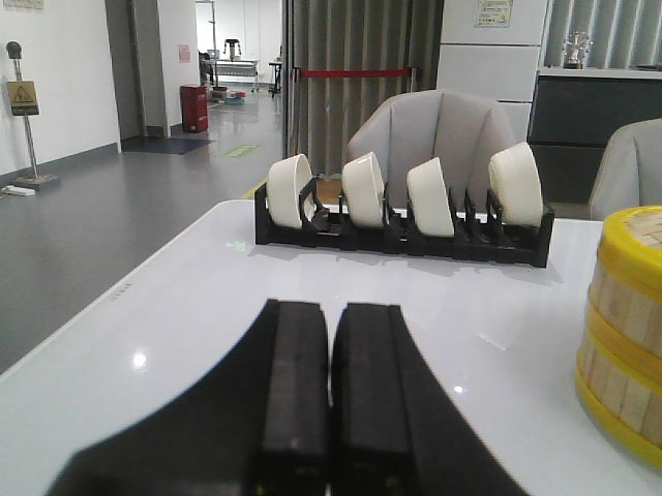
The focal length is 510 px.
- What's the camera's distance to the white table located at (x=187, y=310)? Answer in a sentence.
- From the lens, the white table located at (x=187, y=310) is about 0.553 m away.
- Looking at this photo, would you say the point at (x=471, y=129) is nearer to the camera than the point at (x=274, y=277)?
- nope
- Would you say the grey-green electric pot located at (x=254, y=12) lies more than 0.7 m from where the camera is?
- I don't see a grey-green electric pot.
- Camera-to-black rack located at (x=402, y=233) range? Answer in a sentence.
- The distance from the camera to the black rack located at (x=402, y=233) is 0.734 m.
